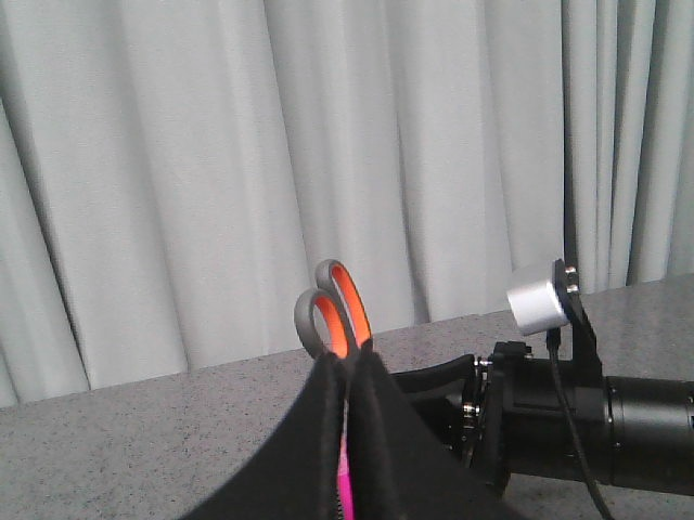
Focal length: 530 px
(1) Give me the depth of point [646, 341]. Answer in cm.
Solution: I'd say 63.2 centimeters.
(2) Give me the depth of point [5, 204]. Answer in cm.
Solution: I'd say 51.2 centimeters.
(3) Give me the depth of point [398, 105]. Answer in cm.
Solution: I'd say 64.7 centimeters.
